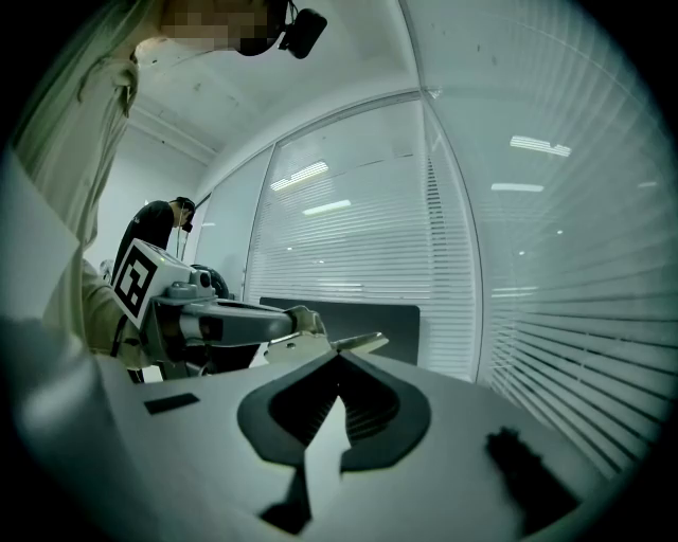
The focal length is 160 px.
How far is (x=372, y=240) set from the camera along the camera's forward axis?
2.006 feet

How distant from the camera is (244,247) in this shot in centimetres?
93.4

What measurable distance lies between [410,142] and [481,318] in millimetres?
791

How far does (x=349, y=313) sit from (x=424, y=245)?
36.9cm

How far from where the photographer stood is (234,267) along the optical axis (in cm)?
94.8

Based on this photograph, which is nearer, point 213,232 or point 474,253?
point 474,253

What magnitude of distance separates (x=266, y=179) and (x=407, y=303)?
114.8 centimetres

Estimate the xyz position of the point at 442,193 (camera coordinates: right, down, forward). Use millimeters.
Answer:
(396, -292, 523)

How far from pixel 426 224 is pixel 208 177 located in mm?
2558

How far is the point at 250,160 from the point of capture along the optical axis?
1.18 m

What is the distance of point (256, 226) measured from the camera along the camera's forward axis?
0.92 m

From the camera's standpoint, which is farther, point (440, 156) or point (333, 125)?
point (333, 125)

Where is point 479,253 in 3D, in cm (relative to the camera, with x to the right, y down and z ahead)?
(46.6, -5.0, 43.4)

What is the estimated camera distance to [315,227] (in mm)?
733

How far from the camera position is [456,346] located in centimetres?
43.7

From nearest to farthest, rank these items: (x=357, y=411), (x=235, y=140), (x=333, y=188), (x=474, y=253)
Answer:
1. (x=357, y=411)
2. (x=474, y=253)
3. (x=333, y=188)
4. (x=235, y=140)

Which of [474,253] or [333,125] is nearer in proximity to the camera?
[474,253]

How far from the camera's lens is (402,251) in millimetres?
560

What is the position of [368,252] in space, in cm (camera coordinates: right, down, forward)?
(11.0, -6.2, 61.1)

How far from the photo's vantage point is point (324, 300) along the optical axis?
65.6 centimetres

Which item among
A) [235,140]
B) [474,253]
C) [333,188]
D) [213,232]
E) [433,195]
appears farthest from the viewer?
[235,140]

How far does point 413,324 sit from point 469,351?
22.7 cm

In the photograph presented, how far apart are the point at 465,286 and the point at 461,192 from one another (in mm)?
353
